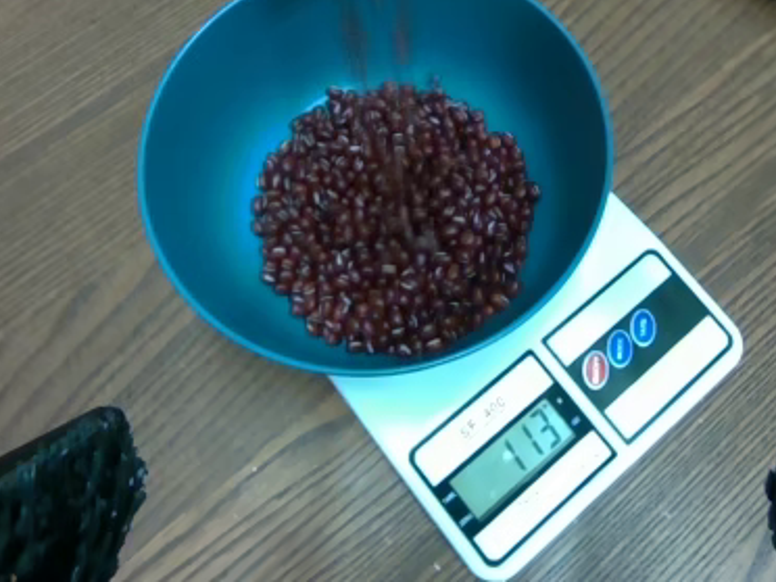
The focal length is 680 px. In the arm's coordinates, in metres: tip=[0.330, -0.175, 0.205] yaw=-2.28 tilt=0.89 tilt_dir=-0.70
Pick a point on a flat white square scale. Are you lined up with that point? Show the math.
Flat white square scale: pixel (637, 351)
Going straight down, the gripper lands at: (468, 496)
Gap right in the picture ≈ 0.073 m
Gap up in the picture ≈ 0.058 m
Picture right, in the arm's axes = (cos(yaw), sin(yaw)) = (cos(-2.28), sin(-2.28)) = (-0.651, -0.759)
Picture up, in the arm's axes = (-sin(yaw), cos(yaw)) = (0.759, -0.651)
Move = gap right · picture right + gap up · picture up = 0.073 · (-0.651, -0.759) + 0.058 · (0.759, -0.651) = (-0.004, -0.093) m
New position = tip + move = (0.330, -0.175) + (-0.004, -0.093) = (0.326, -0.268) m
Distance to move = √((-0.004)² + (-0.093)²) = 0.093 m
Lined up (within 0.02 m)? 0.093 ≥ 0.02, so no
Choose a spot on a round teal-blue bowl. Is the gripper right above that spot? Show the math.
Round teal-blue bowl: pixel (197, 163)
Going straight down, the gripper lands at: (468, 496)
Gap right in the picture ≈ -0.107 m
Gap up in the picture ≈ 0.117 m
Picture right, in the arm's axes = (cos(yaw), sin(yaw)) = (cos(-2.28), sin(-2.28)) = (-0.651, -0.759)
Picture up, in the arm's axes = (-sin(yaw), cos(yaw)) = (0.759, -0.651)
Move = gap right · picture right + gap up · picture up = -0.107 · (-0.651, -0.759) + 0.117 · (0.759, -0.651) = (0.158, 0.005) m
New position = tip + move = (0.330, -0.175) + (0.158, 0.005) = (0.488, -0.170) m
Distance to move = √(0.158² + 0.005²) = 0.158 m
Lined up (within 0.02 m)? 0.158 ≥ 0.02, so no
